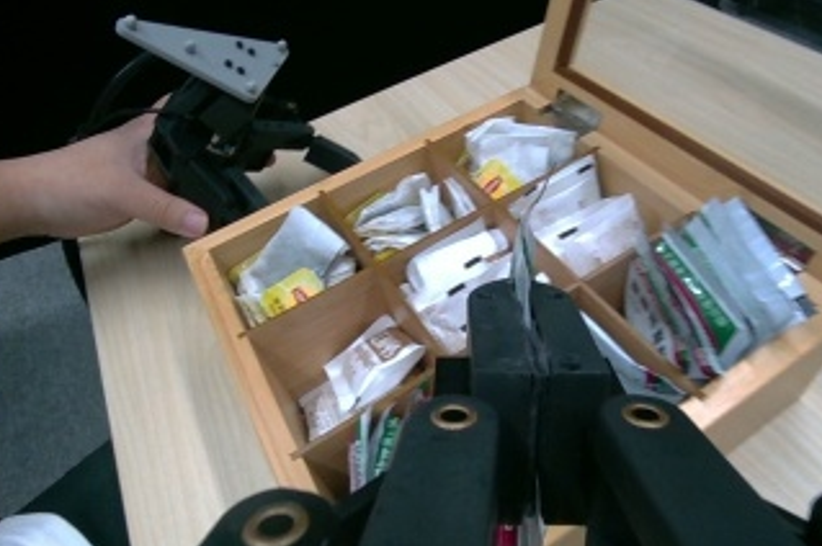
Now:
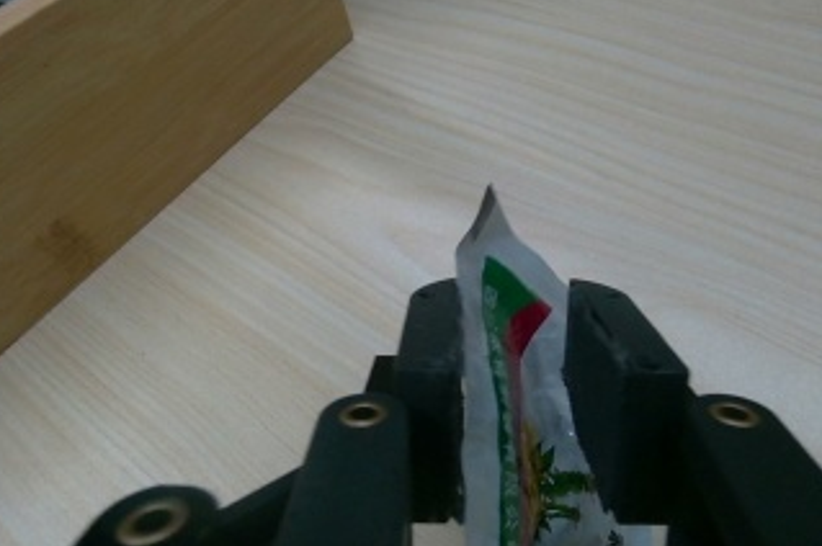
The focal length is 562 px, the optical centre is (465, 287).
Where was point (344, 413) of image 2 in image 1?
on the gripper
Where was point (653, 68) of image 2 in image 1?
out of view
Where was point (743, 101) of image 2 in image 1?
out of view
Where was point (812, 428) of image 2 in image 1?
out of view
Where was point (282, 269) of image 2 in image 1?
out of view
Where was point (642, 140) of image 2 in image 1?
out of view
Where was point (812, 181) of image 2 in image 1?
out of view
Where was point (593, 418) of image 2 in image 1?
on the gripper
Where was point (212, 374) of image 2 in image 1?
out of view
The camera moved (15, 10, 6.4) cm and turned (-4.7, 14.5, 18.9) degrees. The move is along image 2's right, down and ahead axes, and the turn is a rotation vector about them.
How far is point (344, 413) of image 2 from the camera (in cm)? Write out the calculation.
In image 1: it moves with the camera, so can't triangulate
Estimated depth ≈ 7.0 cm
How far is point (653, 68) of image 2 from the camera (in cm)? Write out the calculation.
In image 1: out of view, so can't triangulate
Estimated depth ≈ 22.3 cm
